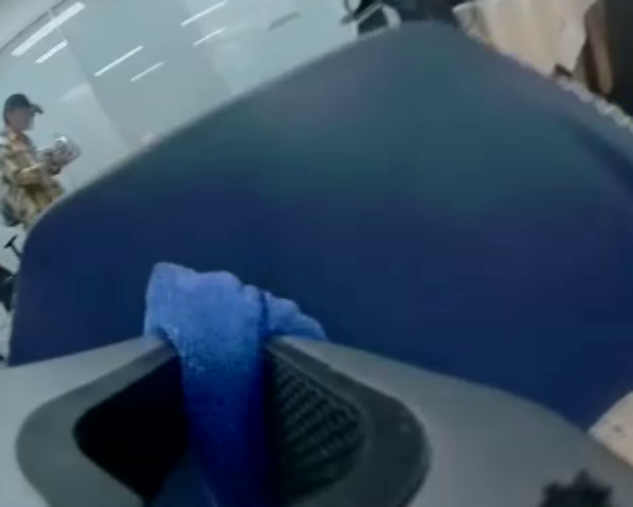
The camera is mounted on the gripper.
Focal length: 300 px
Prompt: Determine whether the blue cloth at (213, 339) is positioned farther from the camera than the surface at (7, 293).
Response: Nope.

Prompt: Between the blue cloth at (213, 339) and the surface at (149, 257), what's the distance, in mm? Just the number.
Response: 49

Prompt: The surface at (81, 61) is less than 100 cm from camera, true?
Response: Nope.

